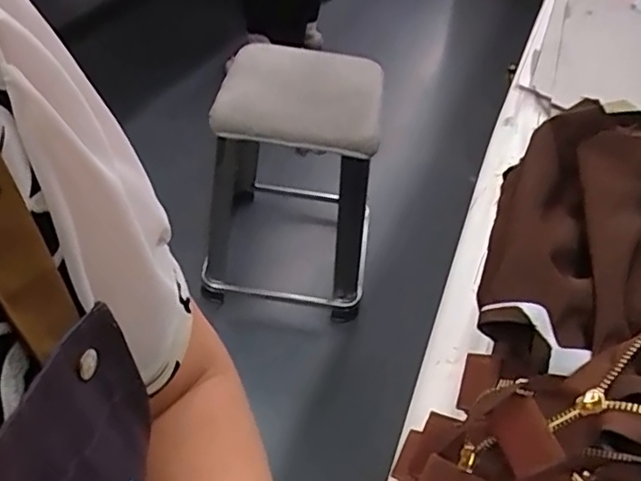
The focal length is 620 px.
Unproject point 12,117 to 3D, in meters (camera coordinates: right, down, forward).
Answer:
(-0.119, -0.048, 0.238)

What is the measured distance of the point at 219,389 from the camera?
373 mm

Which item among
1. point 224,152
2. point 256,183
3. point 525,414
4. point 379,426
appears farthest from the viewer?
point 256,183

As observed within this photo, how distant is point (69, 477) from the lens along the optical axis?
0.23 m

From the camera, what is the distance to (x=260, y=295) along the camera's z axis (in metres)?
1.46

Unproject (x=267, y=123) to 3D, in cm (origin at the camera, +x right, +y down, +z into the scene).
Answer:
(-9.7, -21.6, 113.3)

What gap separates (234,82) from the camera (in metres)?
1.19

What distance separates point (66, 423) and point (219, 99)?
1.01 meters

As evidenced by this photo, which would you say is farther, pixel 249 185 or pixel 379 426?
pixel 249 185

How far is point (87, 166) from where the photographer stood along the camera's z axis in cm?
26.0

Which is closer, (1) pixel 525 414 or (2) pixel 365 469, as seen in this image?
(1) pixel 525 414

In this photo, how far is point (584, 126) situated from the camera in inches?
15.47

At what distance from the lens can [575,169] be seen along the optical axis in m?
0.36

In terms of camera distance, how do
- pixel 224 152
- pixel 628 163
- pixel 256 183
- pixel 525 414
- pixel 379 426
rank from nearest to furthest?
pixel 525 414 < pixel 628 163 < pixel 224 152 < pixel 379 426 < pixel 256 183

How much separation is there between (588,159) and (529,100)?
0.36 meters

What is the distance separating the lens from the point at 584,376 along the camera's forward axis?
30.4 centimetres

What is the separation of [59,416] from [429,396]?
34.6 centimetres

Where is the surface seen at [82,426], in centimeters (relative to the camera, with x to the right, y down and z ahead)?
(-9.3, 7.3, 24.2)

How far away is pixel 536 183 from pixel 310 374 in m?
1.22

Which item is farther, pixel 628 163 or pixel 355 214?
pixel 355 214

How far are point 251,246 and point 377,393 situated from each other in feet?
2.05

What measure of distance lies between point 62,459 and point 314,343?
1.27 m

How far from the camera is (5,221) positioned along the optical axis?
0.23m
